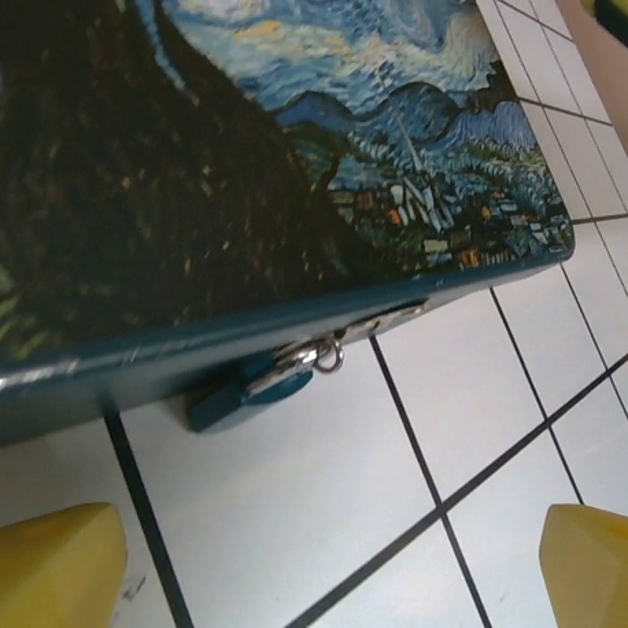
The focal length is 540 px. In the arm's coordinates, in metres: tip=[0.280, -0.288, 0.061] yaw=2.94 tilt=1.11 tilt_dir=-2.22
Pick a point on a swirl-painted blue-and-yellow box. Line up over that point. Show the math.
Swirl-painted blue-and-yellow box: at (232, 165)
Going straight down, the gripper lands at: (187, 551)
Gap right in the image ≈ -0.039 m (as if seen from straight overhead; perspective puts the point's pixel right of the landing spot)
Gap up in the image ≈ 0.042 m
Image right, in the arm's axes = (cos(yaw), sin(yaw)) = (cos(2.94), sin(2.94)) = (-0.980, 0.200)
Image up, in the arm's axes = (-sin(yaw), cos(yaw)) = (-0.200, -0.980)
Move = gap right · image right + gap up · image up = -0.039 · (-0.980, 0.200) + 0.042 · (-0.200, -0.980) = (0.030, -0.049) m
Goal = tip + move = (0.280, -0.288) + (0.030, -0.049) = (0.310, -0.337) m
Length of the move = √(0.030² + (-0.049)²) = 0.057 m
Lined up already (within 0.02 m)? 0.057 ≥ 0.02, so no
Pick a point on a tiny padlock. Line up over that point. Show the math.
Tiny padlock: at (247, 398)
Going straight down, the gripper lands at: (187, 551)
Gap right in the image ≈ -0.003 m
Gap up in the image ≈ 0.030 m
Image right, in the arm's axes = (cos(yaw), sin(yaw)) = (cos(2.94), sin(2.94)) = (-0.980, 0.200)
Image up, in the arm's axes = (-sin(yaw), cos(yaw)) = (-0.200, -0.980)
Move = gap right · image right + gap up · image up = -0.003 · (-0.980, 0.200) + 0.030 · (-0.200, -0.980) = (-0.003, -0.030) m
Goal = tip + move = (0.280, -0.288) + (-0.003, -0.030) = (0.277, -0.318) m
Length of the move = √((-0.003)² + (-0.030)²) = 0.030 m
Lined up already (within 0.02 m)? 0.030 ≥ 0.02, so no
